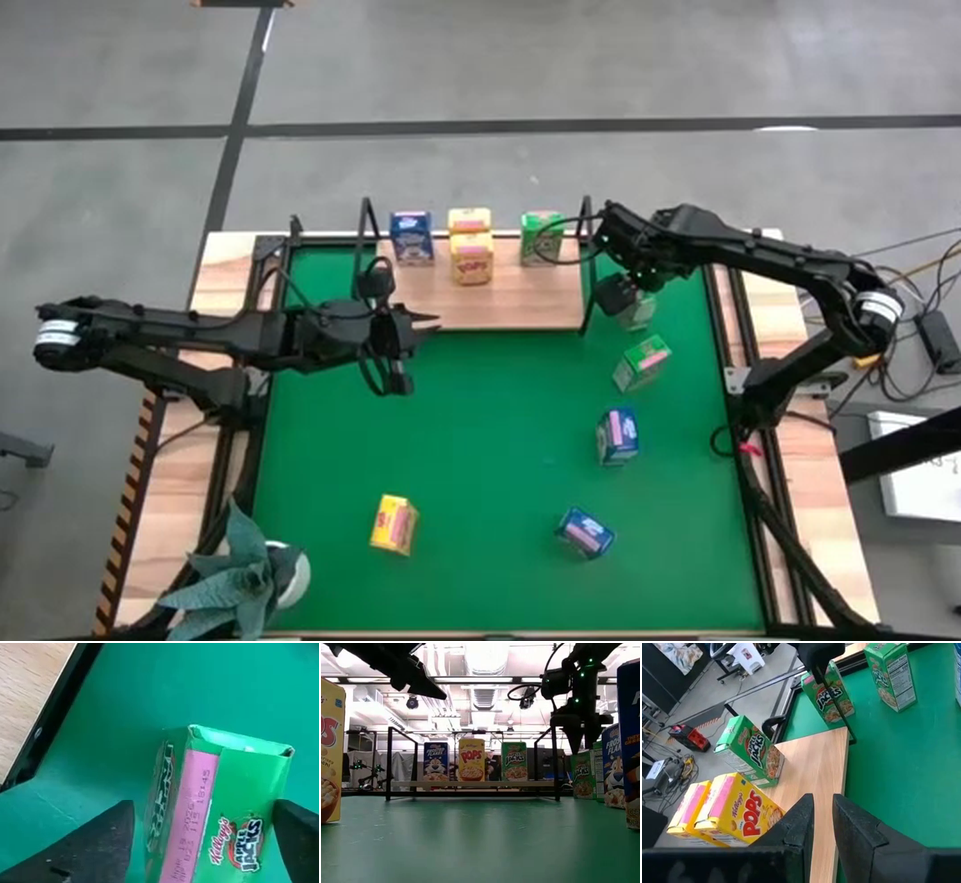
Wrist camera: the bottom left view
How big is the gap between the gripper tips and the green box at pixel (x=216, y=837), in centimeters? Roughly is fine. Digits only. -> 1
